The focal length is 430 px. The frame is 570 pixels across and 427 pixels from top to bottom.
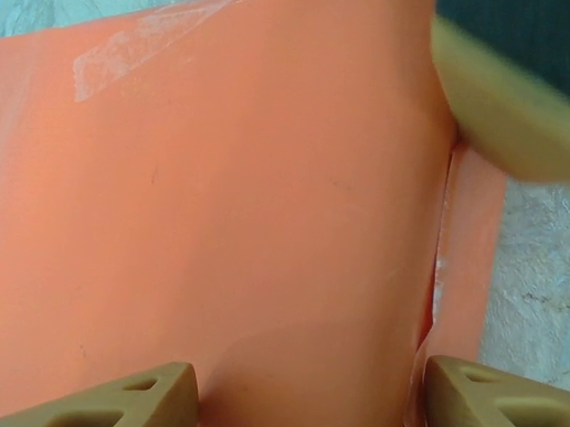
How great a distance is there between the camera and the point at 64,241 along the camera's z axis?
0.418 feet

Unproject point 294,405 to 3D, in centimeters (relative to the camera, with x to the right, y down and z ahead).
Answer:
(0.2, 3.7, 8.1)

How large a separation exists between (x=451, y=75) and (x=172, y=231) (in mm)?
73

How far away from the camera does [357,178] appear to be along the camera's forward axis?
0.084m

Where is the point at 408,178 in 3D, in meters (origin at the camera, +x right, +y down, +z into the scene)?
(0.023, -0.007, 0.081)

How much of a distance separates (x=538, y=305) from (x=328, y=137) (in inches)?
3.38

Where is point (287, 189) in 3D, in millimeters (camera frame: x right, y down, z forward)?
(1, -5, 92)

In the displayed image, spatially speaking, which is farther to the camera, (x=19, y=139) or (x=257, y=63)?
(x=19, y=139)

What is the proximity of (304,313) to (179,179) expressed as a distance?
4.9 cm

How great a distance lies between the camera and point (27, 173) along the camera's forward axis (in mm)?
142

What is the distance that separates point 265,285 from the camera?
90mm

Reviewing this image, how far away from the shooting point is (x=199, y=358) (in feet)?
0.314

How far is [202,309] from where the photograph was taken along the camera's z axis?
9.8 cm

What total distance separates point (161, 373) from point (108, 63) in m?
0.096

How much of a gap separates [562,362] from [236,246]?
0.322 feet

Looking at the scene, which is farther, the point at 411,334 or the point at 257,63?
the point at 257,63

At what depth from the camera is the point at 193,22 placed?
11.8 centimetres

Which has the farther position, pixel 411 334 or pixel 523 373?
pixel 523 373

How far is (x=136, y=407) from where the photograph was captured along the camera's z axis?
71 millimetres

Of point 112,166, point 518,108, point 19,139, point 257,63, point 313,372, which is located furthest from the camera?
point 19,139

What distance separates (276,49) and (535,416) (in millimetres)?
91

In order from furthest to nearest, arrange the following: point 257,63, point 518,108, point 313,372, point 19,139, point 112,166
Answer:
point 19,139 → point 112,166 → point 257,63 → point 313,372 → point 518,108

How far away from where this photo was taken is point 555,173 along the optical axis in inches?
2.58
